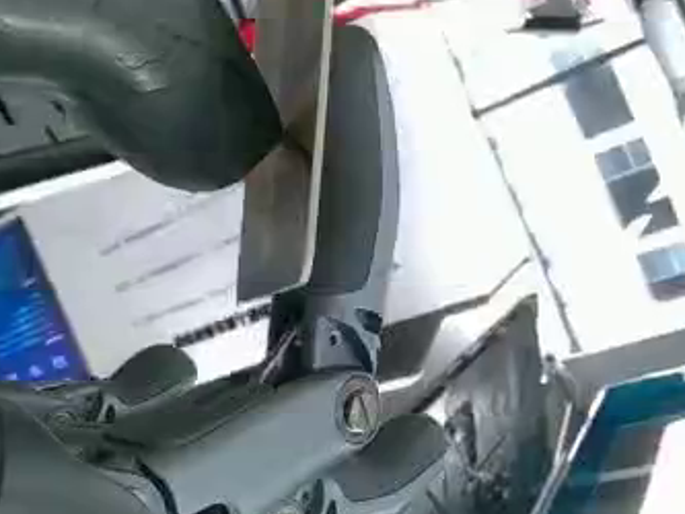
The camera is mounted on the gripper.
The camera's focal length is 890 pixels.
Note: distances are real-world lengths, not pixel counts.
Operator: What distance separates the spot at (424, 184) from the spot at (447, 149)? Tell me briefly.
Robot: Estimated: 1.1 ft.
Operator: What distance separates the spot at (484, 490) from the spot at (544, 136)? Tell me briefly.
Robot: Estimated: 9.8 ft.
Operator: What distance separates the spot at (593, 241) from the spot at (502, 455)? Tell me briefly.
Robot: Estimated: 8.4 ft.
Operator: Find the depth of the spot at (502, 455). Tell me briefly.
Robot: 10.6 ft.
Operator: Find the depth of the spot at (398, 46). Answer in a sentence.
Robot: I'd estimate 16.9 ft.
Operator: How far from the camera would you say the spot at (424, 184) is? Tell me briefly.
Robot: About 16.6 ft.
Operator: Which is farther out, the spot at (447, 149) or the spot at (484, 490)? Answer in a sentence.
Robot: I'd go with the spot at (447, 149).
